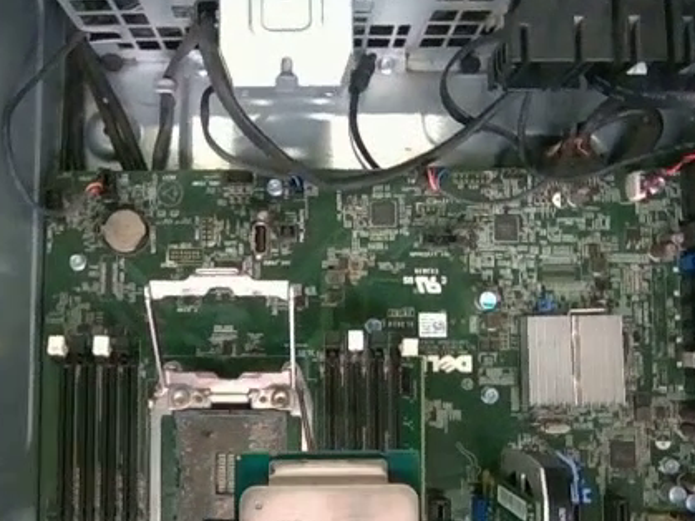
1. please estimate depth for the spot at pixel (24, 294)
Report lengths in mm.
288 millimetres
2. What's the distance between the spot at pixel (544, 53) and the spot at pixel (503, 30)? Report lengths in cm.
2.3 centimetres
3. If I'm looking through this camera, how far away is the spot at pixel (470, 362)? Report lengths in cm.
31.2 centimetres
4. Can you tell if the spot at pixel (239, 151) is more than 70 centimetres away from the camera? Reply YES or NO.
NO
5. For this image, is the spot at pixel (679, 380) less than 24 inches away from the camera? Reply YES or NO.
YES
